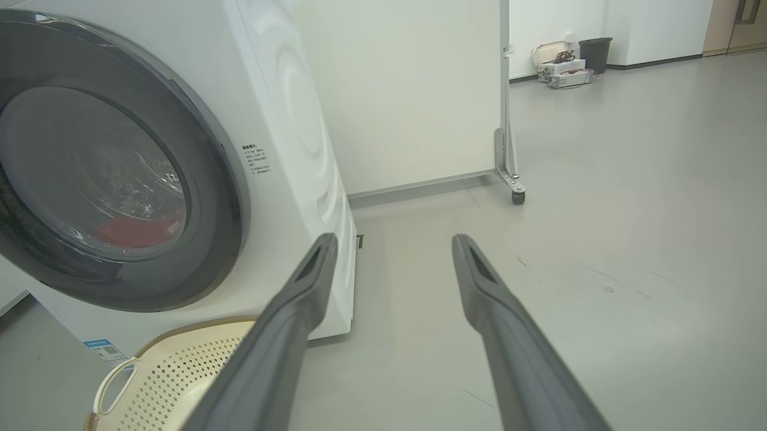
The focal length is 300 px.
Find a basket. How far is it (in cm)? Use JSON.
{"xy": [544, 52], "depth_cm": 238.4}
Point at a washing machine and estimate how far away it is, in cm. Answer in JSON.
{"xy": [208, 238], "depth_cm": 46.1}
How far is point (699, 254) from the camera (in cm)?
68.7
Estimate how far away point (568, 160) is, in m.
1.22
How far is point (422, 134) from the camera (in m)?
1.00
